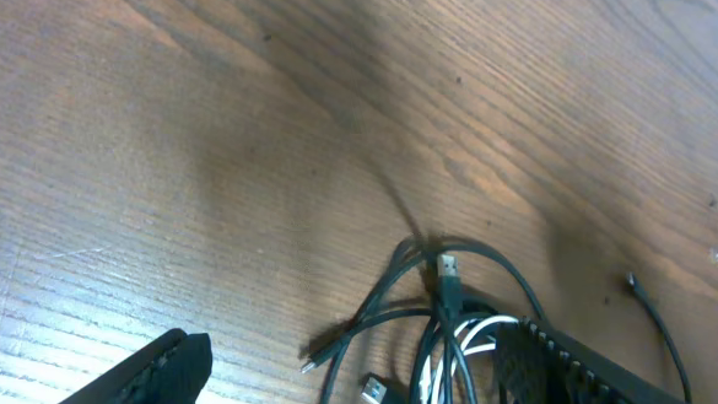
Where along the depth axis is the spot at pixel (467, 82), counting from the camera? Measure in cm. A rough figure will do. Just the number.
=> 27
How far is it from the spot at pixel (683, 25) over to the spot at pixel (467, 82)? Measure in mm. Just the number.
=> 265
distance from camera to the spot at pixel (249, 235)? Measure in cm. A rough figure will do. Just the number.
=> 21
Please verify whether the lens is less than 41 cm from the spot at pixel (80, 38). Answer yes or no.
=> yes
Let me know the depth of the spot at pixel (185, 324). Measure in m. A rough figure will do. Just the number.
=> 0.20
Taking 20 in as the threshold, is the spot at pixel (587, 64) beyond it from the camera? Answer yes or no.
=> no
